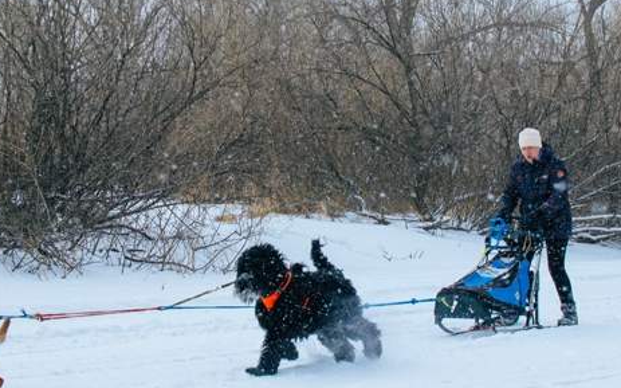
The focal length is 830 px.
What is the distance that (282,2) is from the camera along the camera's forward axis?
24767 millimetres

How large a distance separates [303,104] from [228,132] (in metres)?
5.60

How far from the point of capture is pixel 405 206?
17.7m

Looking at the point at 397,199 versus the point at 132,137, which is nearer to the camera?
the point at 132,137

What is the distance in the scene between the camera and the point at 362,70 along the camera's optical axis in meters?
18.1

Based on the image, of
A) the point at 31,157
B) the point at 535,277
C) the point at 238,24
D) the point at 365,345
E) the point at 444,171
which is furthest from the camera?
the point at 444,171

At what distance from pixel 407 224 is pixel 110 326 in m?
10.1

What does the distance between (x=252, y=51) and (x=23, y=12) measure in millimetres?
3680

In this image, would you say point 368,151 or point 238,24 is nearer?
point 238,24

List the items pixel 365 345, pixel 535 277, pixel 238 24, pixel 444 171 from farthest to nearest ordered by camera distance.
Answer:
pixel 444 171 > pixel 238 24 > pixel 535 277 > pixel 365 345

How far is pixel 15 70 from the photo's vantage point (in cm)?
1056

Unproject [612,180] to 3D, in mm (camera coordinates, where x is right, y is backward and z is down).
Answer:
(6384, -18285, -278)

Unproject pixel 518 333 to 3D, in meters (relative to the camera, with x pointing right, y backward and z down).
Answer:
(1.82, -7.45, 1.23)

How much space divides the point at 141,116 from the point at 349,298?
610cm

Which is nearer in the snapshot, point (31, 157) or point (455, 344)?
point (455, 344)

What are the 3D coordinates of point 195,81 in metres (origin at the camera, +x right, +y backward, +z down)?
(-1.61, -11.52, -1.57)

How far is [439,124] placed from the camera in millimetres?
17602

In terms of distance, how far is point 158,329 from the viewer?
742cm

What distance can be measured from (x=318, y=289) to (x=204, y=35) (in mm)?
6377

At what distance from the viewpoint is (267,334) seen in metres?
5.89

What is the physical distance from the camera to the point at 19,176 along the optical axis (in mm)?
10556

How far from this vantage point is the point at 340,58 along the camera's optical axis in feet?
58.3

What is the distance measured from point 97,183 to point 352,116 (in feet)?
26.1
